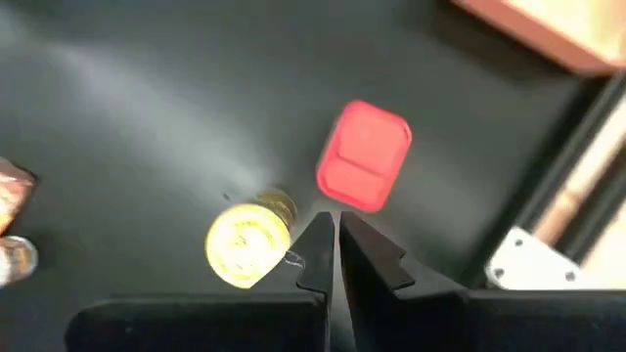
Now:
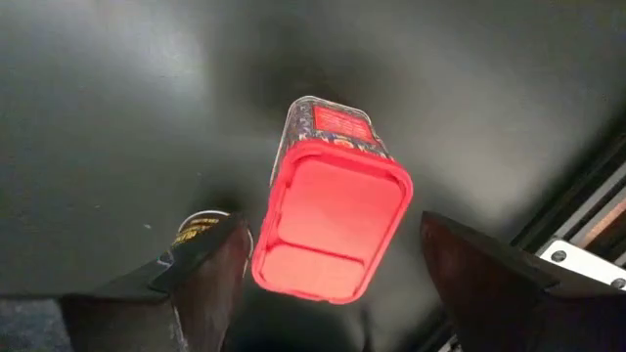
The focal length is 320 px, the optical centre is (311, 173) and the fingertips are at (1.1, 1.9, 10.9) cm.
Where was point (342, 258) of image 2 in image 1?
[372, 173]
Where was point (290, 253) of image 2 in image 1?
[343, 165]
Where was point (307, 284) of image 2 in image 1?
[351, 189]
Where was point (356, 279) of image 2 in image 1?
[379, 189]
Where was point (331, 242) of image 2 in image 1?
[366, 160]
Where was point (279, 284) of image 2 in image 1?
[334, 186]
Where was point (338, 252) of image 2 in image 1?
[370, 168]
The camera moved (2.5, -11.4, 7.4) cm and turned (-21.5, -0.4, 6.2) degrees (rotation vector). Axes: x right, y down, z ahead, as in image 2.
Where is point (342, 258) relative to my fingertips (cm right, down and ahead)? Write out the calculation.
In image 1: (372, 173)
Lens distortion: small
Corrected for the turn = (372, 173) rotated by (21.5, 0.4, -6.2) degrees = (372, 40)
Shift in y = 40 - 258 = -218 px
Pixels from centre = 40 - 173 = -133 px
Depth = (focal length · move down - pixels from centre · move ahead) / shift = (320 · (-11.4) - (-133) · 7.4) / (-218) = (-3648 - (-984.2)) / (-218) = -2663.8 / (-218) = 12.2 cm
Right of the camera = (x - centre x) · depth / focal length = (342 - 311) · 12.2 / 320 = 1.2 cm
Down from the camera = (y - centre y) · depth / focal length = (258 - 173) · 12.2 / 320 = 3.2 cm
From the fingertips = (right, down, depth) - fingertips = (1.2, 3.2, 12.2) - (1.1, 1.9, 10.9) = (0.1, 1.3, 1.3) cm
Is that point where the fingertips would close? maybe
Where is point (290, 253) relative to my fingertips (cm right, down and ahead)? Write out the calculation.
In image 1: (343, 165)
Lens distortion: small
Corrected for the turn = (343, 165) rotated by (21.5, 0.4, -6.2) degrees = (340, 34)
Shift in y = 34 - 253 = -219 px
Pixels from centre = 34 - 173 = -139 px
Depth = (focal length · move down - pixels from centre · move ahead) / shift = (320 · (-11.4) - (-139) · 7.4) / (-219) = (-3648 - (-1028.6)) / (-219) = -2619.4 / (-219) = 12.0 cm
Right of the camera = (x - centre x) · depth / focal length = (290 - 311) · 12.0 / 320 = -0.8 cm
Down from the camera = (y - centre y) · depth / focal length = (253 - 173) · 12.0 / 320 = 3.0 cm
From the fingertips = (right, down, depth) - fingertips = (-0.8, 3.0, 12.0) - (1.1, 1.9, 10.9) = (-1.9, 1.1, 1.1) cm
Is that point where the fingertips would close? maybe
